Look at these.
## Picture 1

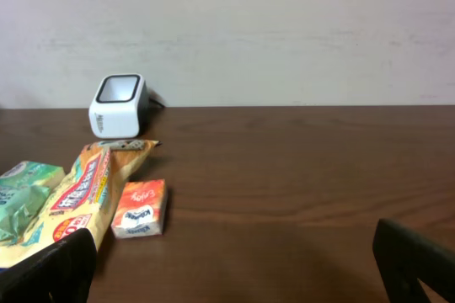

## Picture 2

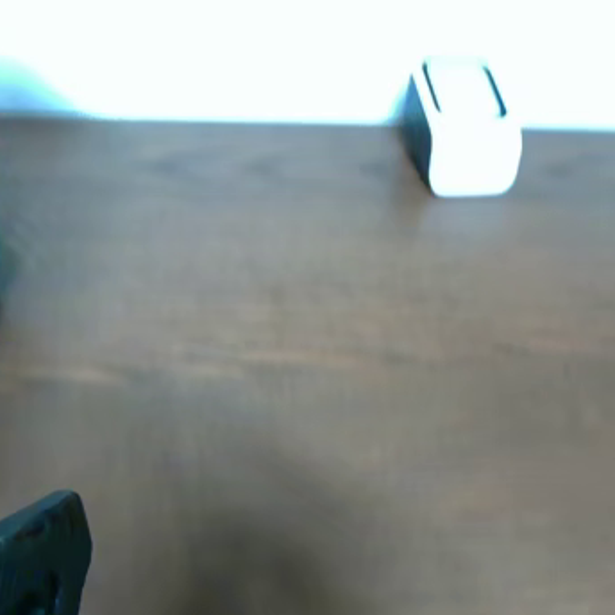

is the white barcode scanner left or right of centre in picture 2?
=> Right.
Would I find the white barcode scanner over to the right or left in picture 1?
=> Left.
